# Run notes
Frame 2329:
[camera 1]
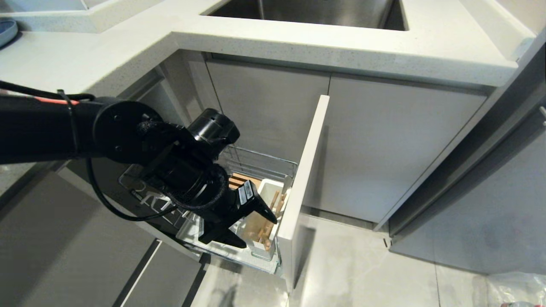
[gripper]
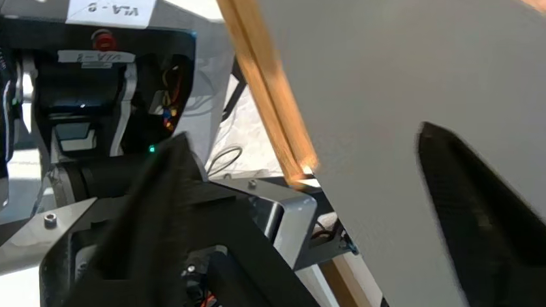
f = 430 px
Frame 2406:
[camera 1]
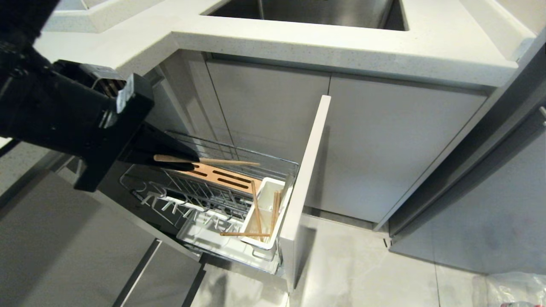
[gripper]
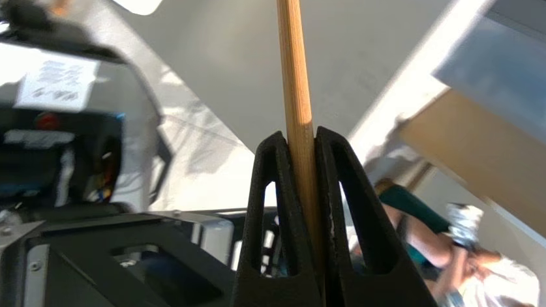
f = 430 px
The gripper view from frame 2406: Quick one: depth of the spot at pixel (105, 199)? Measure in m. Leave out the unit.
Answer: 0.860
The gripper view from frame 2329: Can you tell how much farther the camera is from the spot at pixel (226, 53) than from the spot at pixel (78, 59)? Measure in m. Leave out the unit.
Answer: 0.121
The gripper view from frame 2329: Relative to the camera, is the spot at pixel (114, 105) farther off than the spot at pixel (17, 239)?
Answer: yes
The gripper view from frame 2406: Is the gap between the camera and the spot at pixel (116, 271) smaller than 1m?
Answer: yes
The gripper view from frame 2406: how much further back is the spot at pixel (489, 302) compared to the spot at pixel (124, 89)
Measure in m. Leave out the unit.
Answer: 1.220
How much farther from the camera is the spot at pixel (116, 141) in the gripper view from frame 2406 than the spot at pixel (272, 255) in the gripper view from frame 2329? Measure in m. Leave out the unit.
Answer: 0.395
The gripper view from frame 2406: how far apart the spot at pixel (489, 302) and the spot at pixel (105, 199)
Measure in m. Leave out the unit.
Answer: 1.837
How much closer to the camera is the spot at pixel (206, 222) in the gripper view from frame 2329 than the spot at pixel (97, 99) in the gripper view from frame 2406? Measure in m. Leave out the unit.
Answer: 0.281
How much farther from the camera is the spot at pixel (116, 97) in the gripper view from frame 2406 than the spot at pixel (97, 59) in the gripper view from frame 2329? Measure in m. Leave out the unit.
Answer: 0.159
